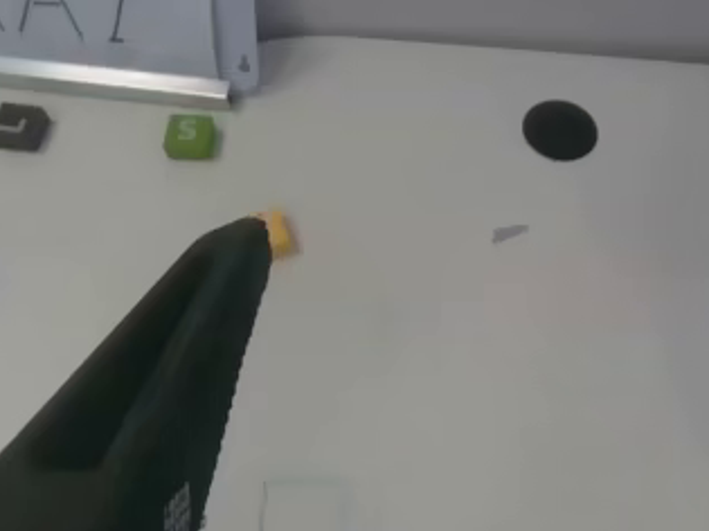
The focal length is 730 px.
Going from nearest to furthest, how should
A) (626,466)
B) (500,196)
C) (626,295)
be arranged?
1. (626,466)
2. (626,295)
3. (500,196)

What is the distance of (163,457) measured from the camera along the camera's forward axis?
0.087 meters

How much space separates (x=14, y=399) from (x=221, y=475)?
137mm

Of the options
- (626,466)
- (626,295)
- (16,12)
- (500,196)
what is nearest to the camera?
(626,466)

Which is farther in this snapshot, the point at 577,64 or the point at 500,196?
the point at 577,64

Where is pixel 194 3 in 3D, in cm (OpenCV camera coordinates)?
(-10.8, -18.3, 53.8)

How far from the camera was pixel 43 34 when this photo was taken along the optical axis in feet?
1.875

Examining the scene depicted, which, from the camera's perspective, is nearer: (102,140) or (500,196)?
(500,196)

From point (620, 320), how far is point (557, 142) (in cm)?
15.2

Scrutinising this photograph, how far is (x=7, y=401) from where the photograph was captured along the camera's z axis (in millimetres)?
480

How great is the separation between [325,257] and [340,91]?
0.147m

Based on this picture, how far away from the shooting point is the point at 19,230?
21.17 inches

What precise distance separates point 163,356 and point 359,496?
1.189 feet

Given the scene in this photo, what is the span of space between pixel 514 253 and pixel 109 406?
44.0 centimetres

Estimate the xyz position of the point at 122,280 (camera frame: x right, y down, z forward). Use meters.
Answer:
(-0.149, 0.010, 0.514)

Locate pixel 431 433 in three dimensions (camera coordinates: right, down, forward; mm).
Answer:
(49, 104, 451)

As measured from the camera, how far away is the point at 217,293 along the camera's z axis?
4.23 inches

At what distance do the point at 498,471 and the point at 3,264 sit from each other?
1.154 ft

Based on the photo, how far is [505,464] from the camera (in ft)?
1.439

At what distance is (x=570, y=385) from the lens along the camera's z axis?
0.459 metres

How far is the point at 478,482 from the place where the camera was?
43.5cm

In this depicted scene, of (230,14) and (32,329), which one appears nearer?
(32,329)

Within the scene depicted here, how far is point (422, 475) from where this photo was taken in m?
0.440
